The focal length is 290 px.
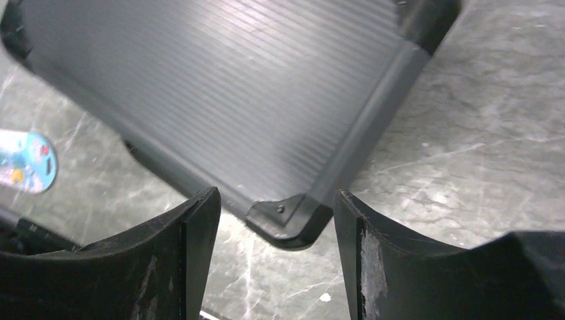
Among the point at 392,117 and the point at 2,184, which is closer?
the point at 392,117

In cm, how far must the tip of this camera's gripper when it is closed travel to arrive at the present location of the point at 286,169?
4.7

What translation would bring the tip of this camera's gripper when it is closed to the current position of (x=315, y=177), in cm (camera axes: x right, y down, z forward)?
(2.4, -0.6, 4.1)

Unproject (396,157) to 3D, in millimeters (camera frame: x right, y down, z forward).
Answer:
(101, -1, 269)

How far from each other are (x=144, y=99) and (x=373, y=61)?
0.17 m

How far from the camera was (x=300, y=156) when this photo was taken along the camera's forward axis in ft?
0.63

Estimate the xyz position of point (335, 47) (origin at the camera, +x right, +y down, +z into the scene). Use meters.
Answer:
(0.030, -0.070, 0.181)

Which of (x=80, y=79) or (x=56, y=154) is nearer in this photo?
(x=80, y=79)

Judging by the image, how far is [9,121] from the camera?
1.297ft

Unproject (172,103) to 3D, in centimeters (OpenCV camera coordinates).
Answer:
(-8.6, -4.1, 21.4)

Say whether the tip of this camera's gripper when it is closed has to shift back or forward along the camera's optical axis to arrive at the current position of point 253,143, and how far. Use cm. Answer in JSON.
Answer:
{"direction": "forward", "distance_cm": 5.1}

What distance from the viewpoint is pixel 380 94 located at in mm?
176

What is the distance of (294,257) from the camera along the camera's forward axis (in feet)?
0.99

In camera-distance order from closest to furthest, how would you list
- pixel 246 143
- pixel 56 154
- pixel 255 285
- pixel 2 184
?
pixel 246 143 → pixel 255 285 → pixel 56 154 → pixel 2 184

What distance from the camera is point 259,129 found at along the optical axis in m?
0.20

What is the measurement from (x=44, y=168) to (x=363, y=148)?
1.385 feet

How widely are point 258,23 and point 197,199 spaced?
130 millimetres

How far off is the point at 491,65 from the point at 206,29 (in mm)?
235

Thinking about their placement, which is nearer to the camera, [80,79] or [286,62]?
[286,62]

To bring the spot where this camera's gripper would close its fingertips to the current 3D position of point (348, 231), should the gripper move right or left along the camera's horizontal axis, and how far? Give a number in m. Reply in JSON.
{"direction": "right", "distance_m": 0.030}

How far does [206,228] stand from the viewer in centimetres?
12.7

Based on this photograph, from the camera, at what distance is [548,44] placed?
0.23m

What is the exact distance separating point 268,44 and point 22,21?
22.3cm

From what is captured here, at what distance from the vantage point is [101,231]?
1.204 ft

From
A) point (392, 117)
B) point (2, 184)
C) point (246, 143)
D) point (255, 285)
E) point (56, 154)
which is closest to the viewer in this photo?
point (392, 117)

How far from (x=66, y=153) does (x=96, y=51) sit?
0.700 ft

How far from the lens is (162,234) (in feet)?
0.28
